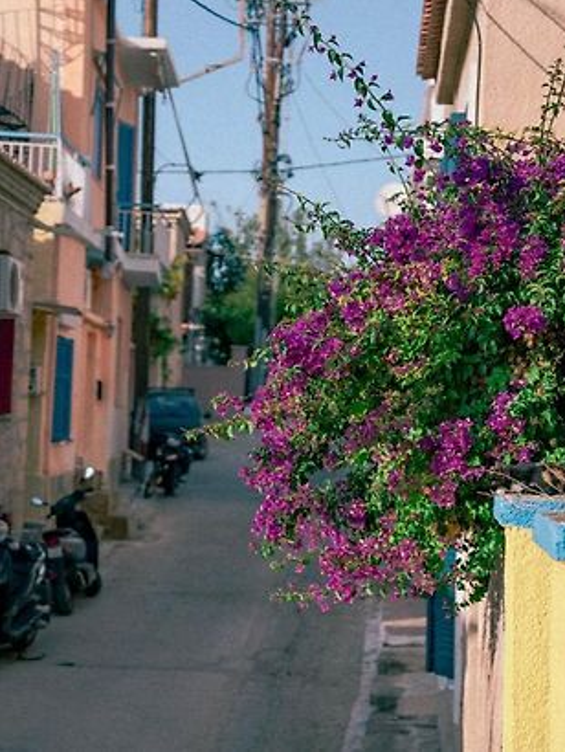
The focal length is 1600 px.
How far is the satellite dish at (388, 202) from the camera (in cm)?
670.3
